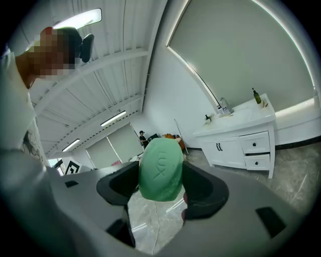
So how far is the tap near [224, 106] from pixel [139, 143], in metres?
4.50 m
So how far is pixel [182, 86] from pixel [183, 133], in metres?
1.38 m
So how far is pixel [173, 105] from pixel [134, 127], in metres?
3.30 m
So how far is pixel [229, 141] from pixel [112, 76], in metres?
2.70 m
Looking at this photo, what's the depth of the tap near [224, 106], in metres?
0.87 m
Depth to pixel [139, 143], please. (Unit: metres)
4.55 m
Compared to pixel [182, 86], how much farther from the lens is pixel [183, 133], in metres?
0.87 m
